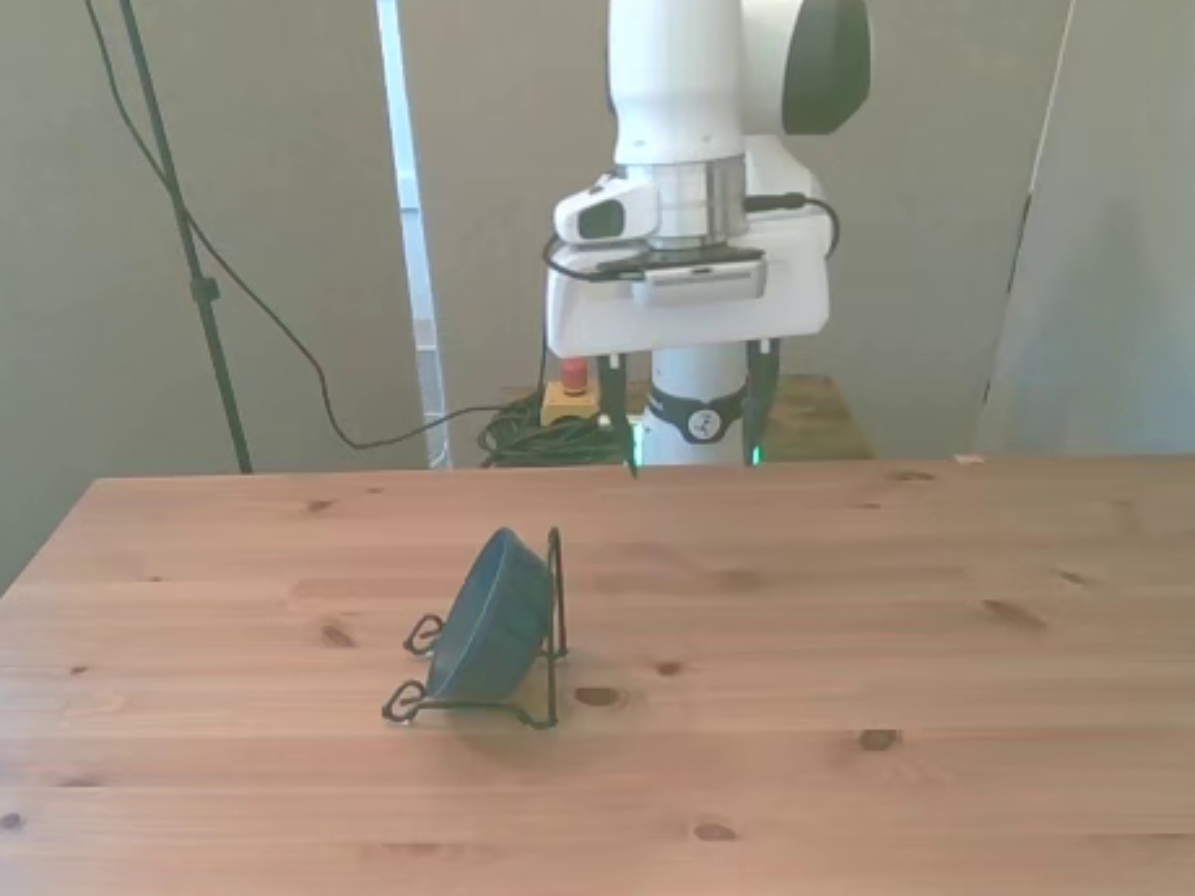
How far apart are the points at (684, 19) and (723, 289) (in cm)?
17.0
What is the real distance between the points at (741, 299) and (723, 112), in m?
0.122
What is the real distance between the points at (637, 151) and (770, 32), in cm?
12.8
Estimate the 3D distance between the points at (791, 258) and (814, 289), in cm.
2.8
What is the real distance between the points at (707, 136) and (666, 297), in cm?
10.7
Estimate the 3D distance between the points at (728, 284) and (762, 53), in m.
0.150
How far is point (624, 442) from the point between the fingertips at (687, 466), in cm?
5.5
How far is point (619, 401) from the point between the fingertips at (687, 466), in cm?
7.8
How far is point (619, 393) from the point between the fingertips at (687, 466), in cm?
8.2
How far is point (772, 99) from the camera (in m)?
0.689
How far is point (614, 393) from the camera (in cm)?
73.0
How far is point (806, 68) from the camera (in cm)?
67.0
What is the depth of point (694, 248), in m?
0.676
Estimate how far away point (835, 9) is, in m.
0.659
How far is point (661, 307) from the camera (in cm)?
69.8
